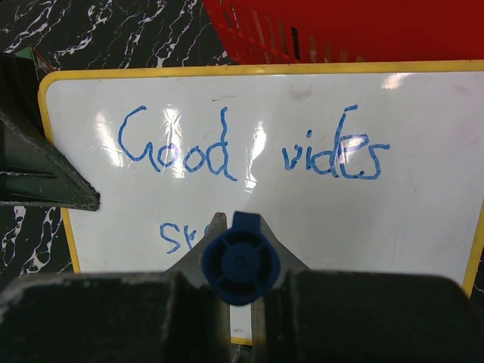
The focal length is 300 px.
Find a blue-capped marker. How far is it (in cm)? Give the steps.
Pixel: (240, 265)
Edges: (226, 231), (256, 298)
Span in pixels = sqrt((256 - 226)^2 + (298 - 231)^2) = 73 px
Real span ≈ 1.7 cm
Depth = focal length * real span / span in pixels = 300 * 1.7 / 73 = 7.0 cm
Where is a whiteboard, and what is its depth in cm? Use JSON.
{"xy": [357, 158], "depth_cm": 18.0}
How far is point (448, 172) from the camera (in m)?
0.172
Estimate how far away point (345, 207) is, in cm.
19.0
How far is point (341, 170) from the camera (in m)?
0.184
